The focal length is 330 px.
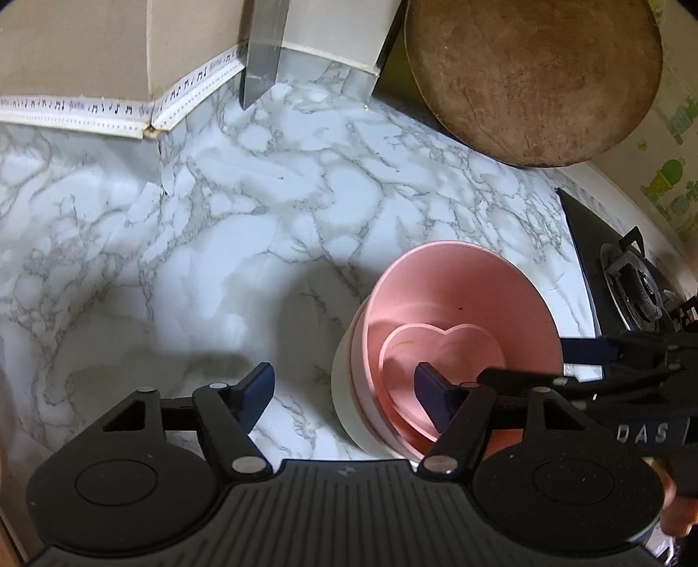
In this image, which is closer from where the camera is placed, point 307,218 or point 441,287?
point 441,287

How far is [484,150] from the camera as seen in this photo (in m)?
0.427

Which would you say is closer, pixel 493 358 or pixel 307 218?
pixel 493 358

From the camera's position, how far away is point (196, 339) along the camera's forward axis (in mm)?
193

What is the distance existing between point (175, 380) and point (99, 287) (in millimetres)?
91

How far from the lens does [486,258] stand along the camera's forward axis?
0.156 meters

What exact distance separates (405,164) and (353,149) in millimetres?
63

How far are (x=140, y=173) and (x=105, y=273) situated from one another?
9.3 centimetres

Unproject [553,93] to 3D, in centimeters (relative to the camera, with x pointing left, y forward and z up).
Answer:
(-28.0, 31.3, 26.6)

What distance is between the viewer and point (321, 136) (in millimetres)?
334

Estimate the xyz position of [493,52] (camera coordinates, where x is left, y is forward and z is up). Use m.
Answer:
(-0.180, 0.289, 0.290)

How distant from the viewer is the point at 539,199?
42.9cm

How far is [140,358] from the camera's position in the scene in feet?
0.573

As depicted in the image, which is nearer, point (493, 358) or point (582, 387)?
point (582, 387)

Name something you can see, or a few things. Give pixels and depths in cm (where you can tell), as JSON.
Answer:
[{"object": "black gas stove", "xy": [628, 288]}, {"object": "cleaver", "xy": [262, 57], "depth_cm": 29.4}, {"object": "white bowl", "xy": [349, 406]}, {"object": "round wooden board", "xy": [532, 74], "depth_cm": 30.0}, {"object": "pink bowl", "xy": [458, 288], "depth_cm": 17.3}, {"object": "pink heart-shaped dish", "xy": [441, 349], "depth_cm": 17.7}]

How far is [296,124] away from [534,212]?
1.112 feet

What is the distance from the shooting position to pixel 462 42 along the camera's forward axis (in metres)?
0.287

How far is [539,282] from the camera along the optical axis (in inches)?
12.82
